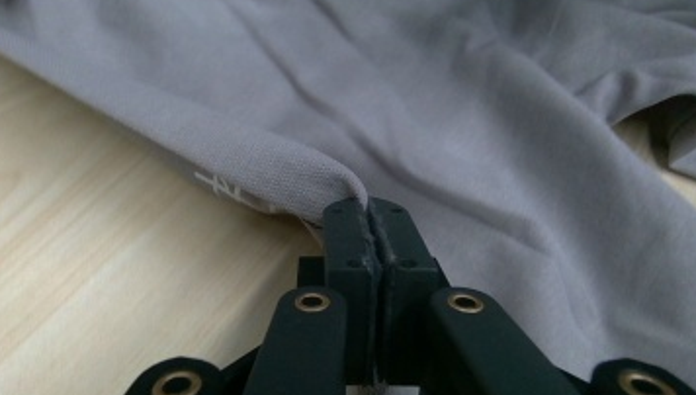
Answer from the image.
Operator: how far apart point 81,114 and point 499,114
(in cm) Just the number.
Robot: 17
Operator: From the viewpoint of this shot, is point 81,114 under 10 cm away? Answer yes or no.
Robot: No.
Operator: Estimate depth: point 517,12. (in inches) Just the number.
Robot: 8
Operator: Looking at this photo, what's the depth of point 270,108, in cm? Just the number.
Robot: 17
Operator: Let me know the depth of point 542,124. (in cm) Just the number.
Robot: 17
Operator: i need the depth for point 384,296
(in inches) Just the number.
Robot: 3
